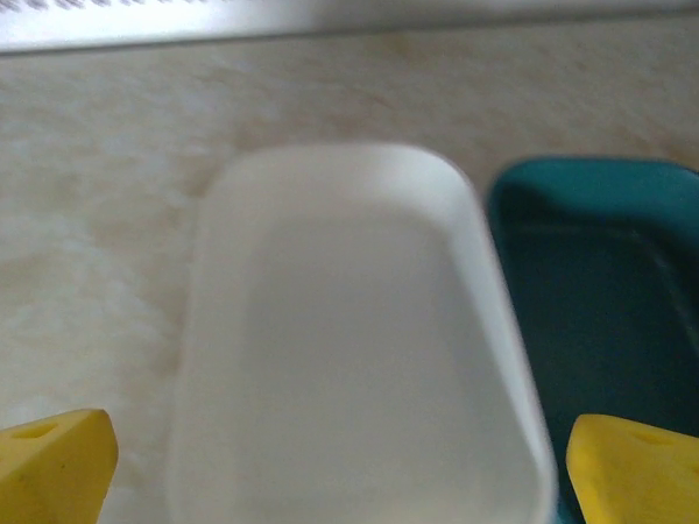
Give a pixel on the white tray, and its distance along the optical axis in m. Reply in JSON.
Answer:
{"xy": [346, 369], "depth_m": 0.284}

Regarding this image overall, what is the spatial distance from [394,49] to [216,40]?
0.629ft

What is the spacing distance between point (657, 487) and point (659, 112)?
483mm

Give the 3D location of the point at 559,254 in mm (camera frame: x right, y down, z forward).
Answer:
(154, -6, 339)

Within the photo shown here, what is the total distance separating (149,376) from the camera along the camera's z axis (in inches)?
10.89

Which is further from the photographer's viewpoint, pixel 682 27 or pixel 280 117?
pixel 682 27

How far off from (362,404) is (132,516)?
137 mm

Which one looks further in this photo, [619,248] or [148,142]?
[148,142]

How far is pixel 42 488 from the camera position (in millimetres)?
71

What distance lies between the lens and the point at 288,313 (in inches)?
11.93

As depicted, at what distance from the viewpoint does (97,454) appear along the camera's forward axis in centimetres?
8.7

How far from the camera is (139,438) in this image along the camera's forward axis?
25.6 cm

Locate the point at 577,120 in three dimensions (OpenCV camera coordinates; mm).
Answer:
(212, -132, 433)

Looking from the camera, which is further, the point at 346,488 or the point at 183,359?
the point at 183,359

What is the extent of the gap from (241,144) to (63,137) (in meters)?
0.157

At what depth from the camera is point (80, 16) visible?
450mm

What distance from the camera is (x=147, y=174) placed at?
0.371 metres

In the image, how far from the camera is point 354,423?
0.873 ft
